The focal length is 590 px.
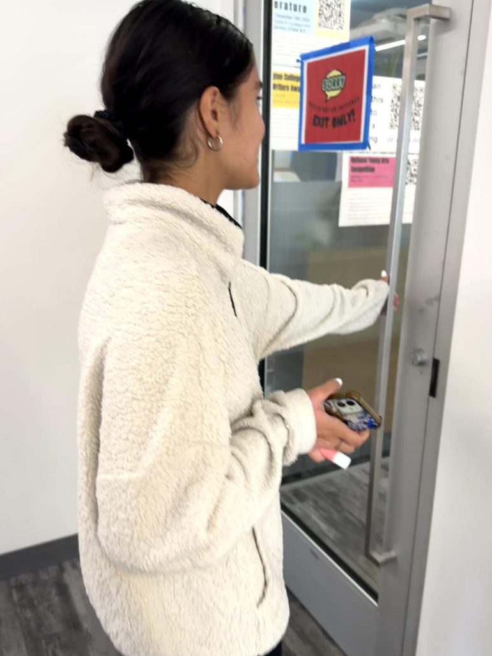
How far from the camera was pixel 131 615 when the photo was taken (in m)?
0.87

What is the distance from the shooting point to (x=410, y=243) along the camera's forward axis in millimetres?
1325

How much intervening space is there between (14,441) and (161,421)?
5.23 feet

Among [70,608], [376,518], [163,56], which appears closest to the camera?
[163,56]

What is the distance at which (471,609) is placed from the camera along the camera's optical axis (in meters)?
1.27

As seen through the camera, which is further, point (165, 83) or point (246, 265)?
point (246, 265)

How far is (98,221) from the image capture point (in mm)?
2068

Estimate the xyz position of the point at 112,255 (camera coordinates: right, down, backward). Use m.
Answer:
(-0.18, -0.10, -0.81)

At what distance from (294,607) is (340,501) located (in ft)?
1.39

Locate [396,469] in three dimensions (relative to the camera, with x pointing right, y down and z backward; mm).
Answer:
(374, 351, -1453)

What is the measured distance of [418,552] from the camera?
1.41 metres

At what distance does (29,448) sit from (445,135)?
1.71 metres

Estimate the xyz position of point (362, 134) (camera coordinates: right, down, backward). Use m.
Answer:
(0.28, -0.46, -1.41)

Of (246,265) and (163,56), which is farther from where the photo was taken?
(246,265)

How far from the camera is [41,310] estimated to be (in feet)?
6.75

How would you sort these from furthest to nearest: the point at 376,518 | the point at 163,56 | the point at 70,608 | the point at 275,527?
the point at 70,608 > the point at 376,518 > the point at 275,527 > the point at 163,56

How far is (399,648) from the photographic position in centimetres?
153

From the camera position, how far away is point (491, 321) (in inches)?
45.0

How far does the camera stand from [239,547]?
2.93 feet

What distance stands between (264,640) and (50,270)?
148cm

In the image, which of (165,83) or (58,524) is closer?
(165,83)

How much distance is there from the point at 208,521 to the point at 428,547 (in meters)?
0.85

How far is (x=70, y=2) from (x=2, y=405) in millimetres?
1315
